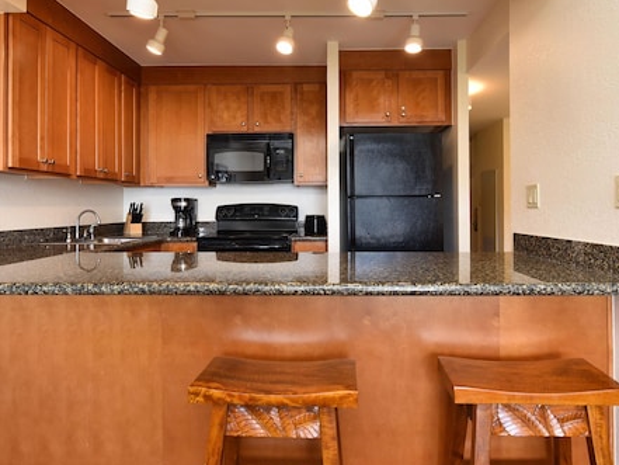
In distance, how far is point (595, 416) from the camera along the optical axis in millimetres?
1088

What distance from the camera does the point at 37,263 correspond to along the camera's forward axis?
168 cm

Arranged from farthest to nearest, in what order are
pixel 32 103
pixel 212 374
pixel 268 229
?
1. pixel 268 229
2. pixel 32 103
3. pixel 212 374

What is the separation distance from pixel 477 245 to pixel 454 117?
4.20m

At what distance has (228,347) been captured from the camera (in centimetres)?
144

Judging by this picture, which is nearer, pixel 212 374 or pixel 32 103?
pixel 212 374

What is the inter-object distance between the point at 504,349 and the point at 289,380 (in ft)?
2.22

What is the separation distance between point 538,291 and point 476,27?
7.82ft

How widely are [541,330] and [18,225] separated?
9.03 ft

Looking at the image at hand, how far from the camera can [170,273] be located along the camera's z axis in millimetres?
1376

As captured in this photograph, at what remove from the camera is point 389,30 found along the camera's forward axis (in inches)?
120

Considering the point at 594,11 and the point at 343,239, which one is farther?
the point at 343,239

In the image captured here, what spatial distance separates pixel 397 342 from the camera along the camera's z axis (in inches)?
56.5

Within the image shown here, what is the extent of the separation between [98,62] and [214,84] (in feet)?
3.03

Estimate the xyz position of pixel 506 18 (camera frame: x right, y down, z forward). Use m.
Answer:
(1.04, -1.13, 2.42)

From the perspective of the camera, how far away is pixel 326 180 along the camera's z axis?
3.77 metres

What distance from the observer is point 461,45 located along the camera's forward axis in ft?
10.6

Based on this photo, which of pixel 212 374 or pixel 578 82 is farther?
pixel 578 82

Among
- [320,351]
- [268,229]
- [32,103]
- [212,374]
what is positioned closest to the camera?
[212,374]

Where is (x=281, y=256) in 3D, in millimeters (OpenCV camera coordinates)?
(-104, 88, 1773)

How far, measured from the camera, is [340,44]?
3.33 meters

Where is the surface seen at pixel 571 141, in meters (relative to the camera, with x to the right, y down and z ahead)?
(0.92, -0.32, 1.61)

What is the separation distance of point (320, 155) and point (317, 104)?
41 cm
